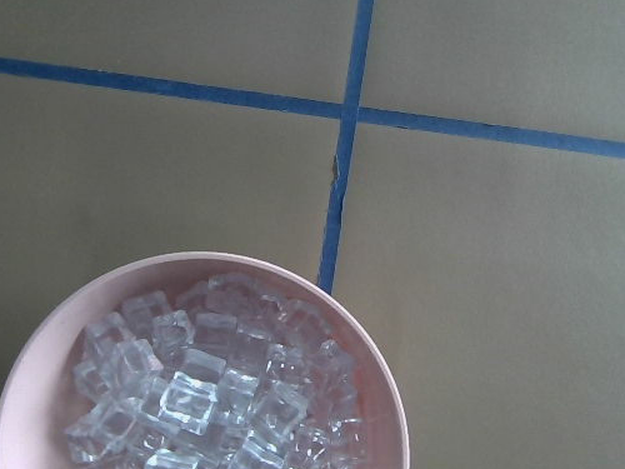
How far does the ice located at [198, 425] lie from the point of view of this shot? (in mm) 315
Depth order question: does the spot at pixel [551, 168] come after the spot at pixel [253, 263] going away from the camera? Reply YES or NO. YES
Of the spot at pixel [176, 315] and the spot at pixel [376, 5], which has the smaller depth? spot at pixel [176, 315]
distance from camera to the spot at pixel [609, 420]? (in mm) 372
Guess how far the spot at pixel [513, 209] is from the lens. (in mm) 373
